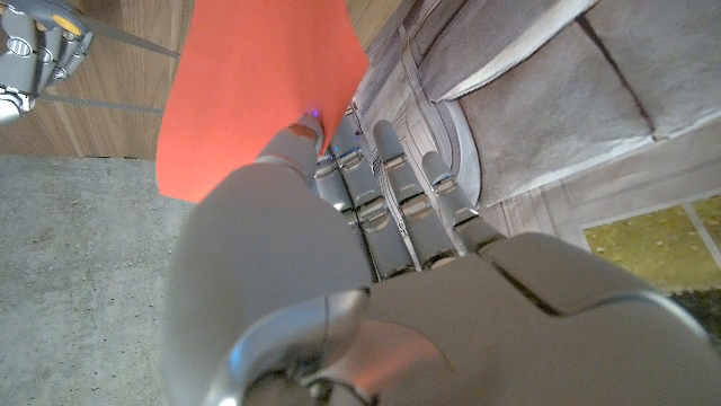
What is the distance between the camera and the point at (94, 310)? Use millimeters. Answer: 573 mm
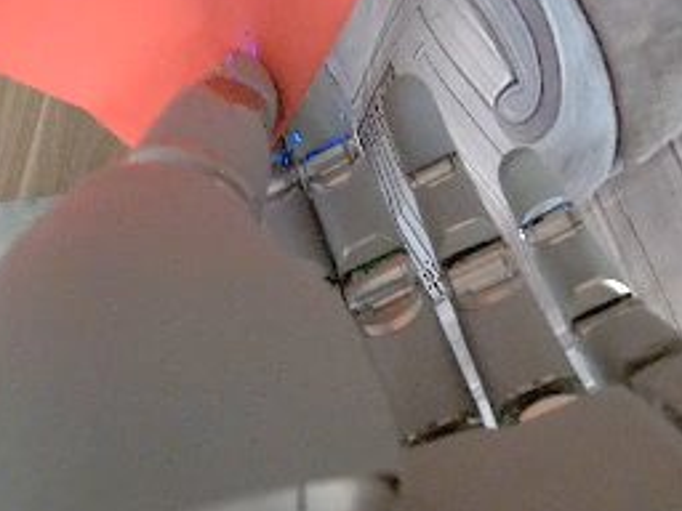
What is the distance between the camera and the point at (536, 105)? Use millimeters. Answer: 447 mm
